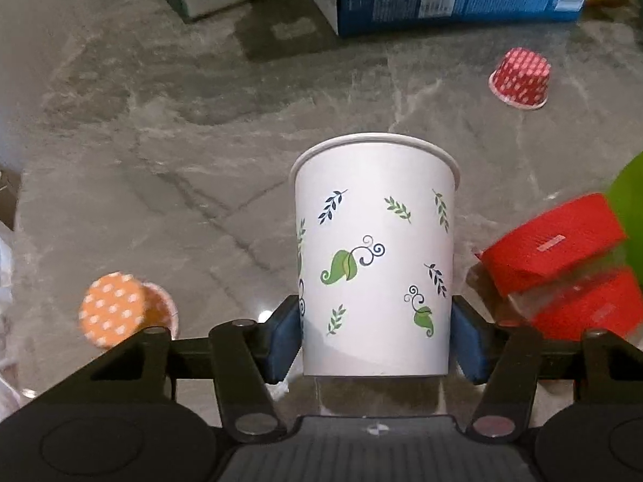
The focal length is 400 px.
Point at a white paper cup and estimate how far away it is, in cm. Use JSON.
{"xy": [375, 196], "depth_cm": 12.9}
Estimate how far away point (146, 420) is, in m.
0.054
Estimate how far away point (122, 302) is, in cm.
15.3
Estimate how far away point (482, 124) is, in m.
0.274
